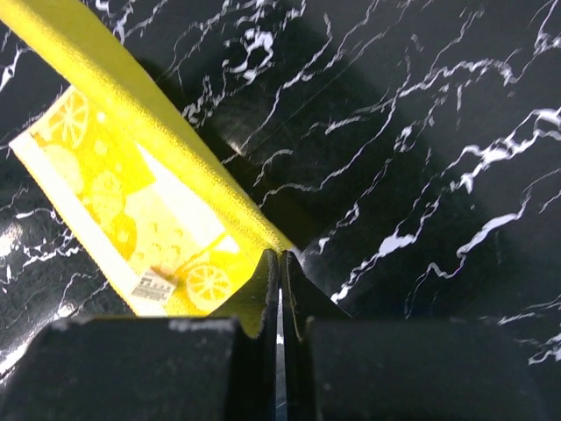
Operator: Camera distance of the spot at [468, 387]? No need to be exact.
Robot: 3 centimeters.
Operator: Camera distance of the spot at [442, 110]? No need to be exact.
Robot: 25 centimeters.
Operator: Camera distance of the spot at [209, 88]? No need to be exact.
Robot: 28 centimeters.
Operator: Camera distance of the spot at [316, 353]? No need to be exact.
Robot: 4 centimeters.
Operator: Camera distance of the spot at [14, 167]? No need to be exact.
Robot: 31 centimeters.
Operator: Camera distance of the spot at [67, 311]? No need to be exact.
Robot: 30 centimeters.
